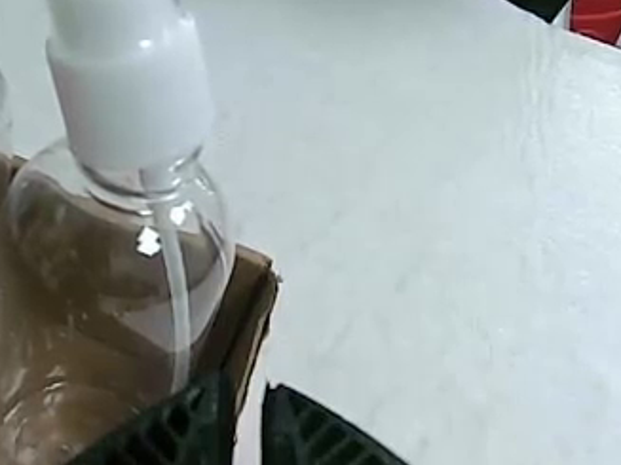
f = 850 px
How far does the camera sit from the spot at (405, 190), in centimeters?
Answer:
31.6 cm, roughly.
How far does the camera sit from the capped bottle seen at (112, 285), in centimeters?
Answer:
14.4 cm, roughly.
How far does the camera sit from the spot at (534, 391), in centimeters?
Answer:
26.7 cm, roughly.
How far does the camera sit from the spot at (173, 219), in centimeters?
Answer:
13.9 cm, roughly.
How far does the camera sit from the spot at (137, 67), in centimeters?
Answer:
11.6 cm, roughly.
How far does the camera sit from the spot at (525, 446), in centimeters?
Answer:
25.1 cm, roughly.
